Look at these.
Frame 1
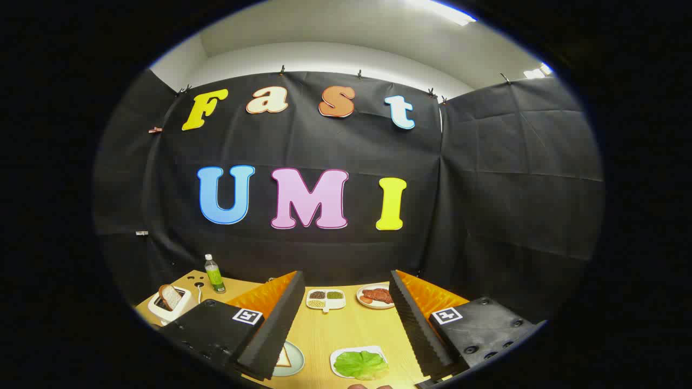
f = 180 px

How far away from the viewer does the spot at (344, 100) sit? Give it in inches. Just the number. 31.7
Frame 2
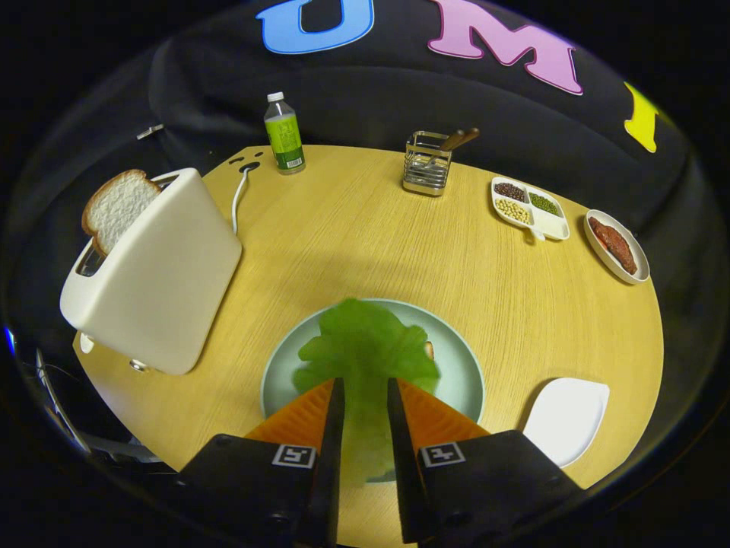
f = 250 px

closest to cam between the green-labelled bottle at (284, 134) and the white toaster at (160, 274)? white toaster
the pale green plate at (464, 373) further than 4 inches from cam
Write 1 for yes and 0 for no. 1
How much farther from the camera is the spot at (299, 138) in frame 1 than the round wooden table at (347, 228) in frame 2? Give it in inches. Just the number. 15.6
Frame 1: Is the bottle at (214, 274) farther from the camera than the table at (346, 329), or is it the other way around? bottle
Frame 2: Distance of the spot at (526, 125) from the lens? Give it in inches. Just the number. 14.5
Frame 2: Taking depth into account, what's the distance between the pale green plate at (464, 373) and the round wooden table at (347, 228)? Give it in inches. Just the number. 10.8
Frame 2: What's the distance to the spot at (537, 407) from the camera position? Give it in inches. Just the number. 7.1
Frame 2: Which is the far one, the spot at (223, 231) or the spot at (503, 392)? spot at (223, 231)
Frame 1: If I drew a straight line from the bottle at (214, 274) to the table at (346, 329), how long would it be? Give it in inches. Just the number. 22.3
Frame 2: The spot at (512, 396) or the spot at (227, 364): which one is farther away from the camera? spot at (227, 364)
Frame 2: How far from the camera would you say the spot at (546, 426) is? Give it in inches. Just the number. 6.4
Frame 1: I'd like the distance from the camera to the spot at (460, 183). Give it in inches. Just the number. 34.4
